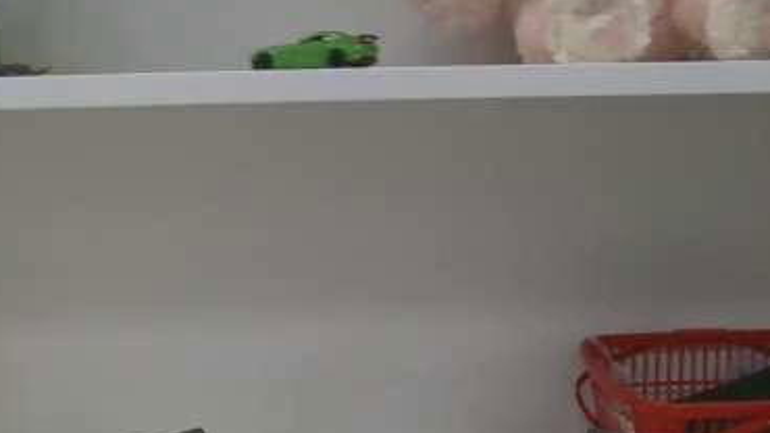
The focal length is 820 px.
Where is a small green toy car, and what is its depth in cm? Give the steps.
Location: (331, 48)
Endpoints: (263, 49), (377, 49)
Size in pixels = 377 - 263 = 114 px
Physical size ≈ 7.4 cm
Distance from the camera = focal length · physical size / size in pixels = 820 · 7.4 / 114 = 53.2 cm
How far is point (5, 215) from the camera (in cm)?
71.4
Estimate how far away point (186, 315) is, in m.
0.73
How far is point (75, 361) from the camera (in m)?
0.74
